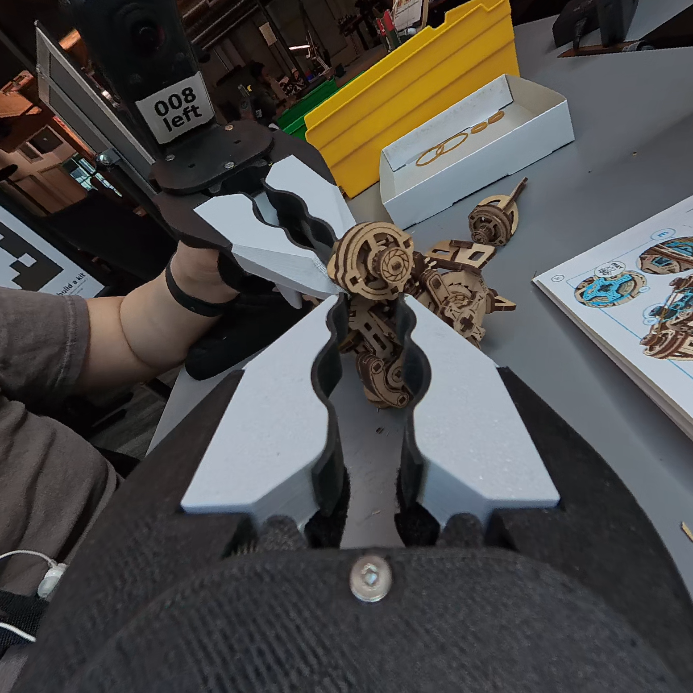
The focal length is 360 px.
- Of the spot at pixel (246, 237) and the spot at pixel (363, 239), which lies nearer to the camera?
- The spot at pixel (363, 239).
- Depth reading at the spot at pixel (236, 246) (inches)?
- It's roughly 7 in from the lens.
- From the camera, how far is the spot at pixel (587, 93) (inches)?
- Looks like 12 in.
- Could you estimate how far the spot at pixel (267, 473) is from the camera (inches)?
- That's 3 in.
